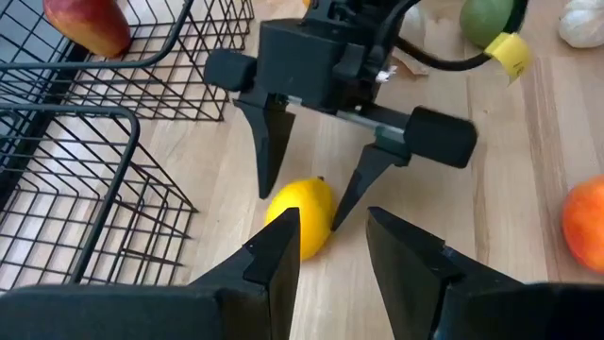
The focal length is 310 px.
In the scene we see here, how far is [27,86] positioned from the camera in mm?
389

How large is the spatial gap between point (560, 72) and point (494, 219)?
0.535 feet

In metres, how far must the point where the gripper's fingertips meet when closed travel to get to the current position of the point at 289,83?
0.095

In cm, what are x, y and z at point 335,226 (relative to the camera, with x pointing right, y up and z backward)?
(2.3, -3.9, -22.7)

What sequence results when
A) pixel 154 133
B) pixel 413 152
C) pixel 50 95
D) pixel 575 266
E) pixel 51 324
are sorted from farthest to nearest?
pixel 50 95 → pixel 154 133 → pixel 575 266 → pixel 413 152 → pixel 51 324

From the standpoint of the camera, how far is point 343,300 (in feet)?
0.785

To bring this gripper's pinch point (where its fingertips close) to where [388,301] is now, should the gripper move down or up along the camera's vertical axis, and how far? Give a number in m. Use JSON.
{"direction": "down", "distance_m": 0.018}

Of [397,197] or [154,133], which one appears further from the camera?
[154,133]

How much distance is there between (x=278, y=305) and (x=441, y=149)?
0.446 feet

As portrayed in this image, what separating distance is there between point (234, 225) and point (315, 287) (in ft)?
0.305

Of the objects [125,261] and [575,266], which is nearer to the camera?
[575,266]

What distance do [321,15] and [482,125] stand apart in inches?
7.23

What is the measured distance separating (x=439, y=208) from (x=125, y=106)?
0.365 meters

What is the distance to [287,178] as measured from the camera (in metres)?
0.291

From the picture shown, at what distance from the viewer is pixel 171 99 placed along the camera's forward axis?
0.358m

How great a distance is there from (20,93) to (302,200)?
1.329ft

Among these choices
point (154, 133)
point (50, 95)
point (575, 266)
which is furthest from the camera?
point (50, 95)

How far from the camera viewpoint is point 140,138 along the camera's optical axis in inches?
13.64

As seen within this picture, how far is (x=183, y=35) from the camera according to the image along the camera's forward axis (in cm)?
39.9

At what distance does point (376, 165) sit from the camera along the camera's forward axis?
19.5cm

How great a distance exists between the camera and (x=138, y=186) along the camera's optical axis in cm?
32.1

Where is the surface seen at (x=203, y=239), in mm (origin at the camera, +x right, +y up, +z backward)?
(-94, -61, -283)

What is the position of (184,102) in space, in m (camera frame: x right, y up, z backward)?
(-0.140, 0.082, -0.355)

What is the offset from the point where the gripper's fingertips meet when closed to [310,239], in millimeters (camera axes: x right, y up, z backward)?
(-6, -30, -116)

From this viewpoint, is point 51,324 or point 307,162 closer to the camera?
point 51,324

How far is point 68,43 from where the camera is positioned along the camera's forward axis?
409mm

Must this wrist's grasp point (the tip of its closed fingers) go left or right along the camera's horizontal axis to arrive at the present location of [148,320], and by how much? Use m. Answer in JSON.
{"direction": "left", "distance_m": 0.029}
